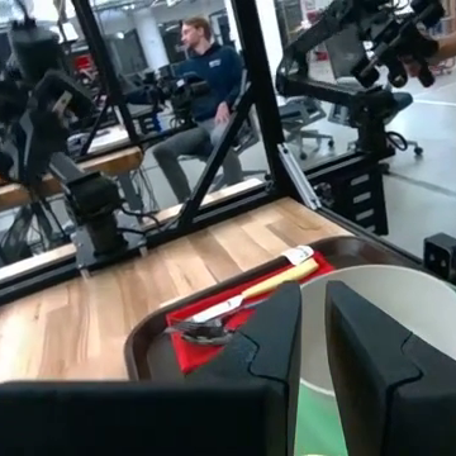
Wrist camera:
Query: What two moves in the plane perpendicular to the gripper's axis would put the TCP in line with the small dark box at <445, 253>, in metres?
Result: 0.18 meters right; 0.13 meters down.
